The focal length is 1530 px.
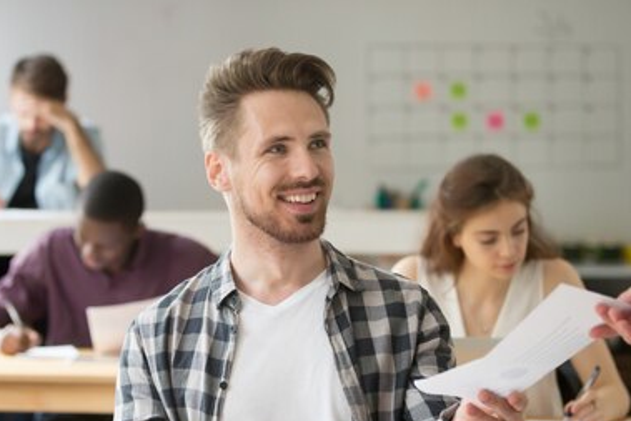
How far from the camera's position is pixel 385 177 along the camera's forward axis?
7974 mm

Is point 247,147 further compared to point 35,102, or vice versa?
point 35,102

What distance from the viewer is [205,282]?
2.60m

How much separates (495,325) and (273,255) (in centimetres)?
138

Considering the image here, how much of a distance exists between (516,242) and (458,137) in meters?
4.22

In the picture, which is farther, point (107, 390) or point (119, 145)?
point (119, 145)

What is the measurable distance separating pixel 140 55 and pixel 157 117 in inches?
13.0

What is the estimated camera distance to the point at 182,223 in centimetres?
567

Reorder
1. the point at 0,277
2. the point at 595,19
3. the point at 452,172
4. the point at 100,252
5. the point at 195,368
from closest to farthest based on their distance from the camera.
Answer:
the point at 195,368 → the point at 452,172 → the point at 100,252 → the point at 0,277 → the point at 595,19

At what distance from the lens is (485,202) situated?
12.4 feet

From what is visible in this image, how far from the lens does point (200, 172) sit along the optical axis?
26.0ft

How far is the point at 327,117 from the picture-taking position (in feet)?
8.51

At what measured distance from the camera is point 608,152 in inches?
315

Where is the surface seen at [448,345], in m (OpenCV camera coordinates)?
(0.22, 0.23, 2.55)

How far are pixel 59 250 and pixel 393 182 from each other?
133 inches

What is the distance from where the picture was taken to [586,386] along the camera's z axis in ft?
11.8

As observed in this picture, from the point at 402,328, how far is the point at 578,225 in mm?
5557

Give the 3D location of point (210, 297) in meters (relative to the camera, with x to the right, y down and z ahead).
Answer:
(-0.18, 0.15, 2.57)

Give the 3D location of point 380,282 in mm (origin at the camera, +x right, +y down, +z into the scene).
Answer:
(110, 121, 2578)

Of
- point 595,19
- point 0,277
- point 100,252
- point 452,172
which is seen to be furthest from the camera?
point 595,19

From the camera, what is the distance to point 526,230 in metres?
3.84

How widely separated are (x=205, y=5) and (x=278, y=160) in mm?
5484

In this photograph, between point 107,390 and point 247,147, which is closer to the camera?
point 247,147
